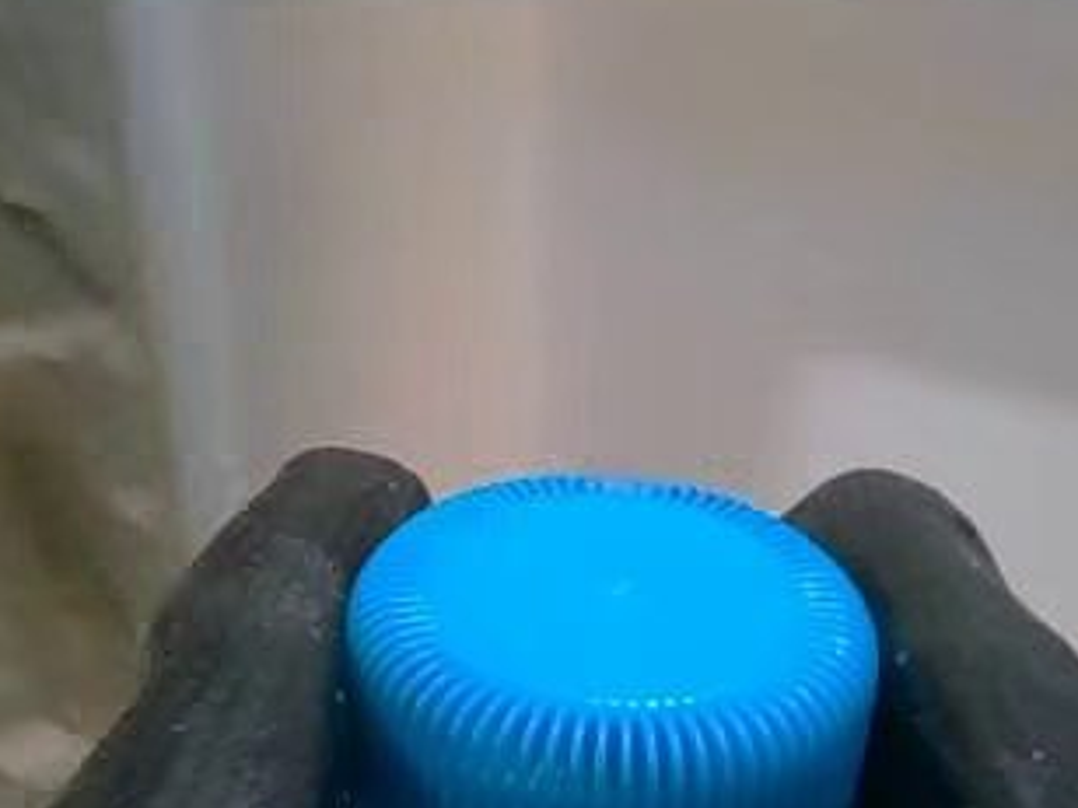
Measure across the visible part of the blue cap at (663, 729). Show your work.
Real size ≈ 2.6 cm
Endpoints: (358, 729), (866, 729)
Size in the image = 866 - 358 = 508 px
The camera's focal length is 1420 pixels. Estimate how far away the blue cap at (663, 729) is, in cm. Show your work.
Distance = focal length * real size / size in the image = 1420 * 2.6 / 508 = 7.3 cm
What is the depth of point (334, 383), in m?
0.256
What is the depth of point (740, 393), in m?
0.268
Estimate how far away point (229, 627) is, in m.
0.076
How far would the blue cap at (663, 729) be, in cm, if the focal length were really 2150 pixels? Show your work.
Distance = focal length * real size / size in the image = 2150 * 2.6 / 508 = 11.0 cm
